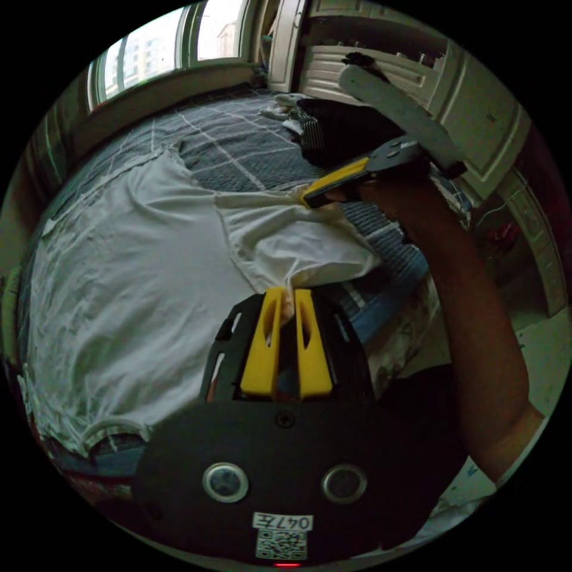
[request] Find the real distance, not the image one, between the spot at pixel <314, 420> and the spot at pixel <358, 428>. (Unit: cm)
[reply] Approx. 1.6 cm
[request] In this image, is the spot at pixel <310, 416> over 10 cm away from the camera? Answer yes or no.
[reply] No
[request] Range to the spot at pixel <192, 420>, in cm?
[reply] Approx. 4.2 cm
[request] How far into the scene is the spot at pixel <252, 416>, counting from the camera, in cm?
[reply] Approx. 4.7 cm
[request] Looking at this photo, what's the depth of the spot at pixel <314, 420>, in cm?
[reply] Approx. 4.6 cm
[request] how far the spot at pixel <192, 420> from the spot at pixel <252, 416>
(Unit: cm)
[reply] Approx. 2.2 cm
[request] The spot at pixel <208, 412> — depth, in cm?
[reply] Approx. 4.7 cm
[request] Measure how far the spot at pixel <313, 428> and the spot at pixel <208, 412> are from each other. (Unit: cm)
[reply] Approx. 3.7 cm
